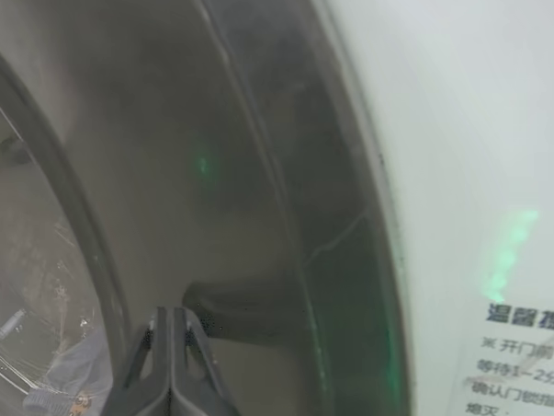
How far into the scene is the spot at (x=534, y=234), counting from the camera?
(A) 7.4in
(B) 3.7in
B

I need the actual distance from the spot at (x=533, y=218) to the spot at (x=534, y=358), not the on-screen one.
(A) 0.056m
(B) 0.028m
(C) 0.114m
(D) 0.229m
B

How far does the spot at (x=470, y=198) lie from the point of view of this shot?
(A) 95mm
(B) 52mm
A

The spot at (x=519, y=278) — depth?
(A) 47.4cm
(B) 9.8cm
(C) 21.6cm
B

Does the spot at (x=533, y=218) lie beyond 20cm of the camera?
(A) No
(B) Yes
A

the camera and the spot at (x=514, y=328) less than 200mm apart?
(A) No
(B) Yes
B

